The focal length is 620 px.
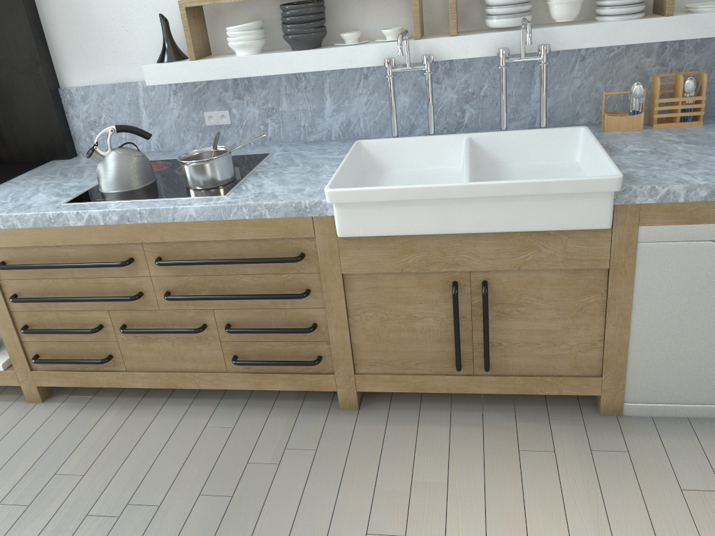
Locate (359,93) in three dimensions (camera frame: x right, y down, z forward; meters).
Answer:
(0.01, -0.77, 3.03)

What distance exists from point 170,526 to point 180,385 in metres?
0.71

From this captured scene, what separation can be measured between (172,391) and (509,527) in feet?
5.47

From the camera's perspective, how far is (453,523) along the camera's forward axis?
207 centimetres

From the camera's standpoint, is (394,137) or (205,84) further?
(205,84)

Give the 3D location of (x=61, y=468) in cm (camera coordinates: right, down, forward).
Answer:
(-121, 89, 253)

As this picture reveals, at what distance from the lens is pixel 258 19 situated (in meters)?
2.99

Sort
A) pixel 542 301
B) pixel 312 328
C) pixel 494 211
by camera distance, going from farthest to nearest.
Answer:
1. pixel 312 328
2. pixel 542 301
3. pixel 494 211

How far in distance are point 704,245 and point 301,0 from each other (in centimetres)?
202

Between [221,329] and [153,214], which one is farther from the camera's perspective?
[221,329]

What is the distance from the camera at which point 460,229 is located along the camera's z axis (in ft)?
7.31

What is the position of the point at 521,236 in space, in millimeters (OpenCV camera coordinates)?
(591, -45, 2225)

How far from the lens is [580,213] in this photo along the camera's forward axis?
2130 mm

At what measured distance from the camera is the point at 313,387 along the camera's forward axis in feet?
8.72

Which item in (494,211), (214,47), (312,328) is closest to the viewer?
(494,211)

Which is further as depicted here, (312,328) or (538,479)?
(312,328)

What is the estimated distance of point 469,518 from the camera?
2.09m

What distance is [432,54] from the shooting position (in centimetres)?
268

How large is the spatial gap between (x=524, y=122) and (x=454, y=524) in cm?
183

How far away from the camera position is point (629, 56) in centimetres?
277

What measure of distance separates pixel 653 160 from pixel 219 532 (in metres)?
2.06

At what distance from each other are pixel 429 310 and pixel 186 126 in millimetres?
1696

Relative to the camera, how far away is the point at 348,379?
261 centimetres
